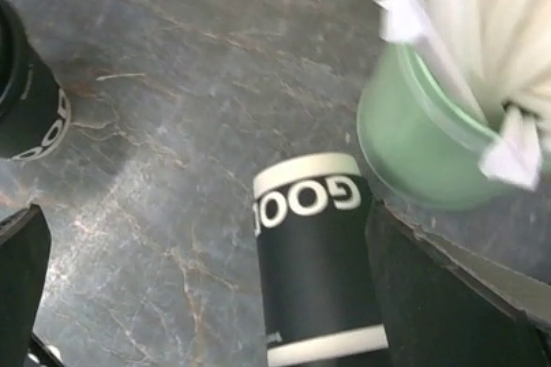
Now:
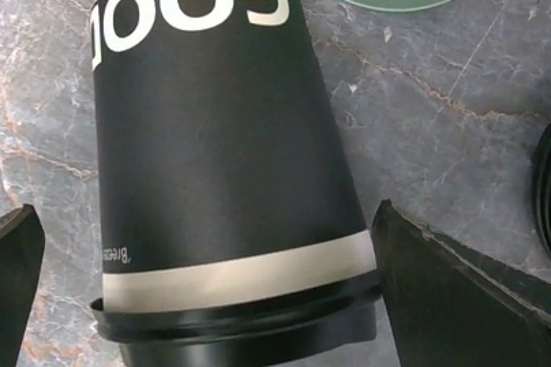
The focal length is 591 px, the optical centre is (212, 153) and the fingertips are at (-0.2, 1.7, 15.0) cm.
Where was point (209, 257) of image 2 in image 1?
[322, 332]
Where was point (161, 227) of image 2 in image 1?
[296, 319]
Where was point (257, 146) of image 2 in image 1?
[341, 277]
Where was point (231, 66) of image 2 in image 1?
[327, 232]
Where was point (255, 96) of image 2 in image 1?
[343, 251]
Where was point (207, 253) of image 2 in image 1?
[322, 330]
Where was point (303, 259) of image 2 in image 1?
[372, 333]
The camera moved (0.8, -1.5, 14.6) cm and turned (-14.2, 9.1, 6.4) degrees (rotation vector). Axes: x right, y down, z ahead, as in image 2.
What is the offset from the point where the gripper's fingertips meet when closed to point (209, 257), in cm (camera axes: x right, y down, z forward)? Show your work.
Match in image 1: (322, 332)
Lens distortion: small
With the camera's turn undone = (322, 332) rotated by (14.2, -9.1, -6.4) degrees = (234, 171)
Disparity in y = 171 − 257 = -86 px
Pixels from centre = 171 − 153 = 18 px
Depth = (focal length × move down − pixels from centre × move ahead) / disparity = (591 × (-1.5) − 18 × 14.6) / (-86) = (-886.5 − 262.8) / (-86) = -1149.3 / (-86) = 13.4 cm
Right of the camera = (x − centre x) × depth / focal length = (209 − 212) × 13.4 / 591 = -0.1 cm
Down from the camera = (y − centre y) × depth / focal length = (257 − 153) × 13.4 / 591 = 2.4 cm
From the fingertips = (right, down, depth) − fingertips = (-0.1, 2.4, 13.4) − (-0.2, 1.7, 15.0) = (0.1, 0.7, -1.6) cm
Is that point where the fingertips would close? yes
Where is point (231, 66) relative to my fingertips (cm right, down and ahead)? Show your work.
Match in image 1: (327, 232)
Lens distortion: too large to triangulate
Estimated depth ≈ 15.3 cm
Right of the camera = (x − centre x) × depth / focal length = (231 − 212) × 15.3 / 591 = 0.5 cm
Down from the camera = (y − centre y) × depth / focal length = (66 − 153) × 15.3 / 591 = -2.3 cm
From the fingertips = (right, down, depth) − fingertips = (0.5, -2.3, 15.3) − (-0.2, 1.7, 15.0) = (0.7, -4.0, 0.3) cm
Is that point where the fingertips would close? no
